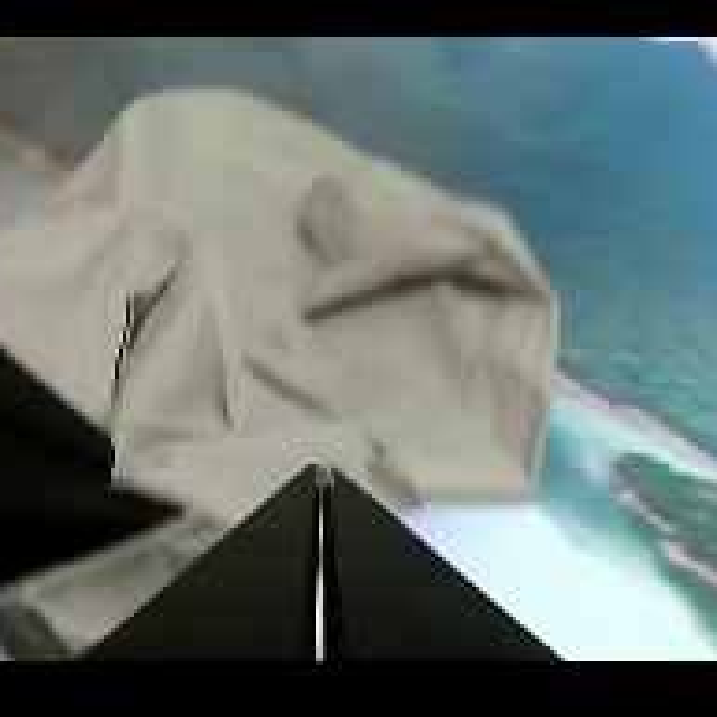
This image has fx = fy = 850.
measured depth of the surface at (388, 94): 60 cm
depth reading for the surface at (655, 276): 49 cm
depth at the surface at (514, 83): 57 cm
the surface at (596, 562) depth: 44 cm
Distance (the surface at (365, 551), the surface at (596, 562)): 35 cm
the surface at (559, 495) z-depth: 46 cm
